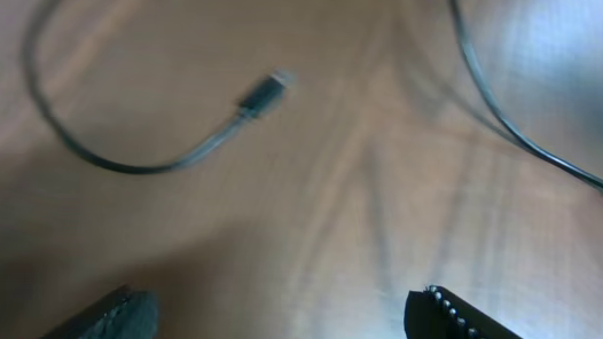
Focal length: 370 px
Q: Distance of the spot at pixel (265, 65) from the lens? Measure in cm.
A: 25.1
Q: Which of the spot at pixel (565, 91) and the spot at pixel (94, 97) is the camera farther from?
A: spot at pixel (565, 91)
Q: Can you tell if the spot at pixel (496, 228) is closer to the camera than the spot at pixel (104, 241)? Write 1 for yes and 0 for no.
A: 0
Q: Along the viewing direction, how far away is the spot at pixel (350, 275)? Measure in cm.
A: 20.4
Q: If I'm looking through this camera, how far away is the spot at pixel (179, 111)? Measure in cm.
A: 22.9
